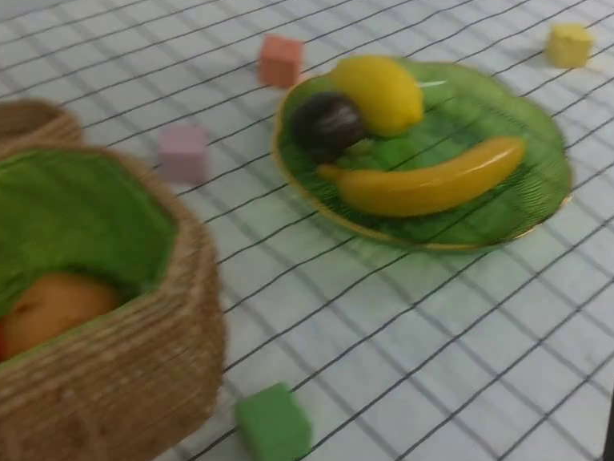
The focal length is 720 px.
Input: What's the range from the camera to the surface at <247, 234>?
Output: approx. 56.5 cm
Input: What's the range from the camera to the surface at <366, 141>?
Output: approx. 60.4 cm
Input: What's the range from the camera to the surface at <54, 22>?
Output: approx. 76.2 cm
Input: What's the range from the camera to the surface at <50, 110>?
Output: approx. 56.0 cm
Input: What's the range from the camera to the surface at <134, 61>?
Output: approx. 72.3 cm
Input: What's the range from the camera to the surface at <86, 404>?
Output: approx. 36.0 cm
